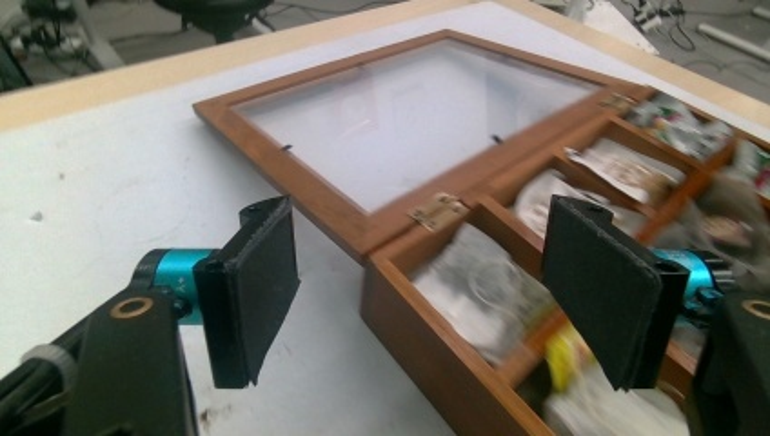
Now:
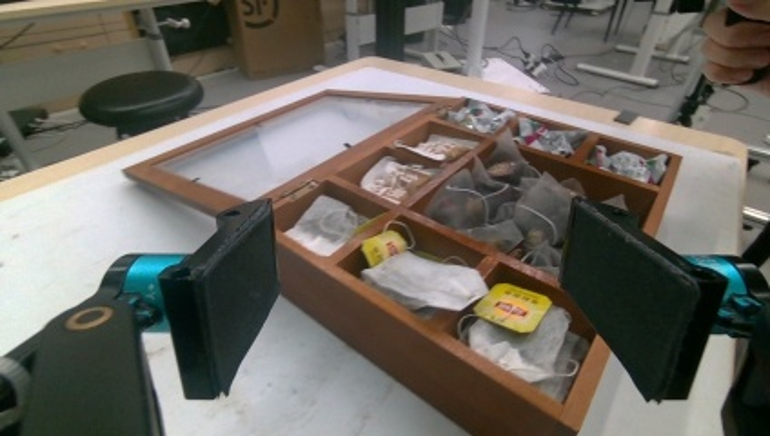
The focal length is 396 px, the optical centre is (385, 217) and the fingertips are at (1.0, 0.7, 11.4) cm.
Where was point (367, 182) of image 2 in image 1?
[526, 208]
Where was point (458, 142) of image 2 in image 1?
[648, 163]
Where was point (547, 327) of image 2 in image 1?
out of view
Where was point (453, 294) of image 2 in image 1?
out of view
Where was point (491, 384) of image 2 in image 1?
out of view
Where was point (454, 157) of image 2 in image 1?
[656, 195]
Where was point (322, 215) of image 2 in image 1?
[472, 263]
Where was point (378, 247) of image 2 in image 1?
[565, 354]
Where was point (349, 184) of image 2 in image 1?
[507, 213]
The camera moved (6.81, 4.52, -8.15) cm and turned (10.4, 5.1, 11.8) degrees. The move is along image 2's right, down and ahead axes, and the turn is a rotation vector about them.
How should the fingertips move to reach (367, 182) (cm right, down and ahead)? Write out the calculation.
Same point in image 1: (526, 208)
Lens distortion: small
With the camera's turn undone = (526, 208) rotated by (-10.4, -5.1, -11.8) degrees = (491, 255)
Disparity in x = 491 - 367 = 124 px
Pixels from centre = 491 - 385 = 106 px
Depth = (focal length * move right - pixels from centre * move ahead) / disparity = (396 * 6.81 - 106 * (-8.15)) / 124 = (2696.76 - (-863.9)) / 124 = 3560.66 / 124 = 28.7 cm
Right of the camera = (x - centre x) * depth / focal length = (367 - 385) * 28.7 / 396 = -1.3 cm
Down from the camera = (y - centre y) * depth / focal length = (182 - 217) * 28.7 / 396 = -2.5 cm
From the fingertips = (right, down, depth) - fingertips = (-1.3, -2.5, 28.7) - (1.0, 0.7, 11.4) = (-2.3, -3.2, 17.3) cm
Between the fingers? no
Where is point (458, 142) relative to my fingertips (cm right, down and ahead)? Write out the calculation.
Same point in image 1: (648, 163)
Lens distortion: small
With the camera's turn undone = (648, 163) rotated by (-10.4, -5.1, -11.8) degrees = (588, 190)
Disparity in x = 588 - 458 = 130 px
Pixels from centre = 588 - 385 = 203 px
Depth = (focal length * move right - pixels from centre * move ahead) / disparity = (396 * 6.81 - 203 * (-8.15)) / 130 = (2696.76 - (-1654.45)) / 130 = 4351.21 / 130 = 33.5 cm
Right of the camera = (x - centre x) * depth / focal length = (458 - 385) * 33.5 / 396 = 6.2 cm
Down from the camera = (y - centre y) * depth / focal length = (142 - 217) * 33.5 / 396 = -6.3 cm
From the fingertips = (right, down, depth) - fingertips = (6.2, -6.3, 33.5) - (1.0, 0.7, 11.4) = (5.2, -7.0, 22.1) cm
Between the fingers? no
